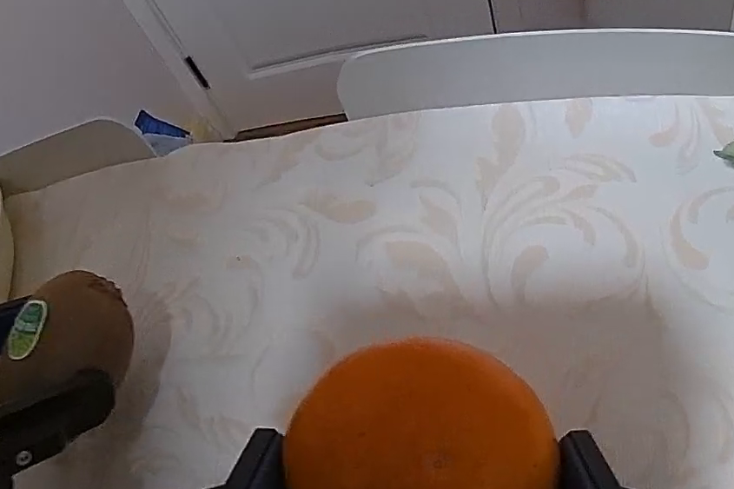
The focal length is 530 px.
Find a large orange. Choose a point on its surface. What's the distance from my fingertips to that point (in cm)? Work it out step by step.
Where the fingertips would meet: at (423, 454), depth ≈ 12.9 cm
Large orange: at (419, 457), depth ≈ 9.6 cm
Forward = object depth − fingertip depth = 9.6 − 12.9 = -3.3 cm
Right of the fingertips ≈ -0.1 cm
Down from the fingertips ≈ -0.9 cm
Distance = √(forward² + right² + down²) = √((-3.3)² + (-0.1)² + (-0.9)²) = 3.4 cm
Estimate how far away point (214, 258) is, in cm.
19.0
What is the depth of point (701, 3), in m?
0.241
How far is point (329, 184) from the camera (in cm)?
19.2
